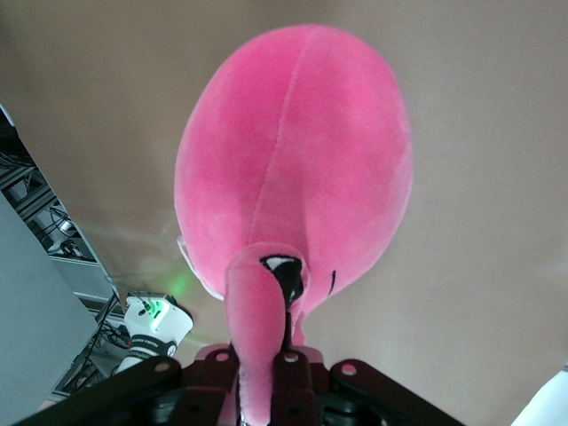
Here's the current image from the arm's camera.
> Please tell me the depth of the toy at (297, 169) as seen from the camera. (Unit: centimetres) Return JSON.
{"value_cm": 17.1}
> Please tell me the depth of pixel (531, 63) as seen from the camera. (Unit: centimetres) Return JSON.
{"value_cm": 42.3}
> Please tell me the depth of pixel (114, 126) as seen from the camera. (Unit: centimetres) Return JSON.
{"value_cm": 64.9}
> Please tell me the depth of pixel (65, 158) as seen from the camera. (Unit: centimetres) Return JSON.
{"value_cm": 74.6}
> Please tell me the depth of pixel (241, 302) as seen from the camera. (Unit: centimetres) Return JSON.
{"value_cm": 13.2}
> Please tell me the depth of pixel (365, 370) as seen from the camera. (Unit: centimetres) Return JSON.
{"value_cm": 11.0}
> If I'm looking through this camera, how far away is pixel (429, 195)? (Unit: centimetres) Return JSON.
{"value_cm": 58.1}
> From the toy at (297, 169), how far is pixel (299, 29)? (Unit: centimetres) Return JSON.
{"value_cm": 8.1}
